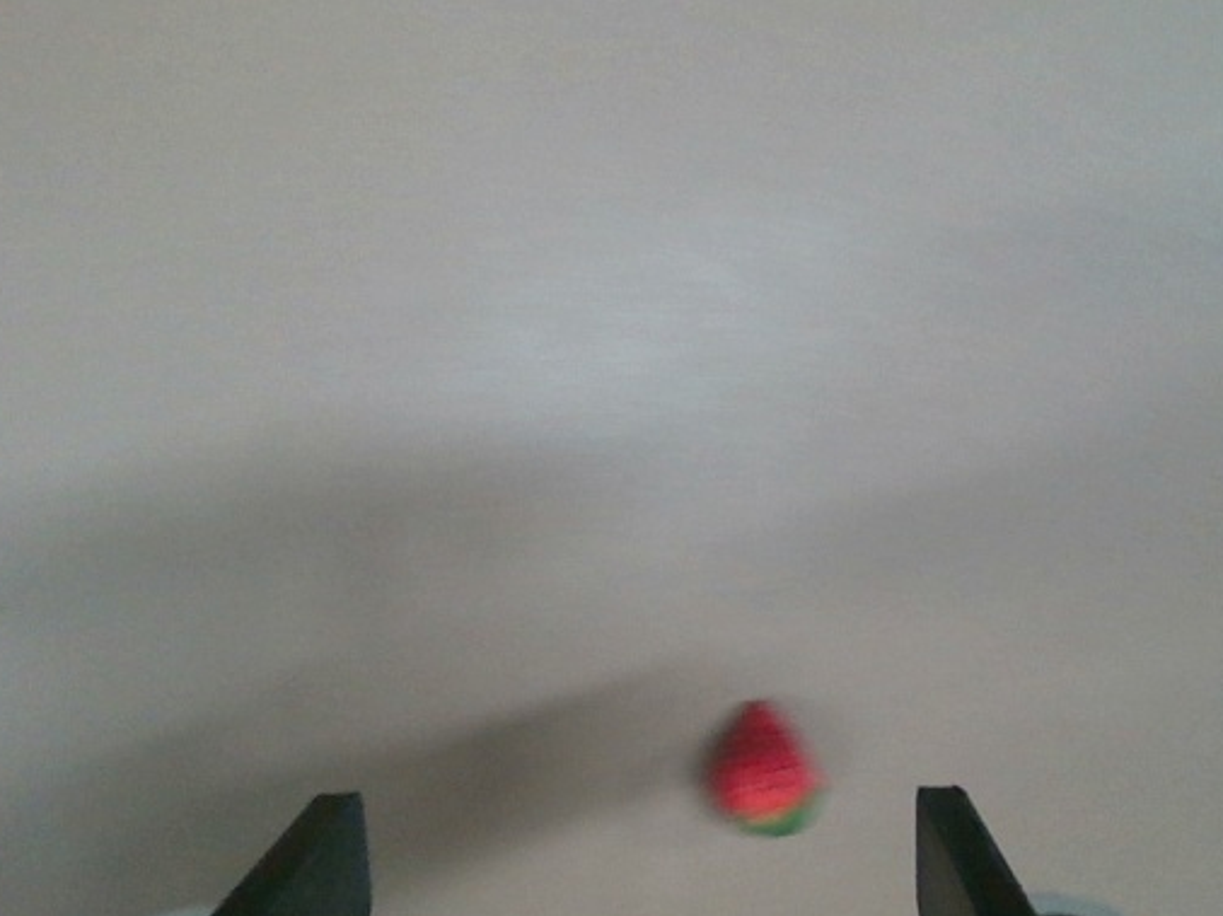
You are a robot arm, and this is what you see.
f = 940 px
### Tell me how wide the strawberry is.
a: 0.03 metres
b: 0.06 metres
a

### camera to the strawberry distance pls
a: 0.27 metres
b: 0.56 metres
a

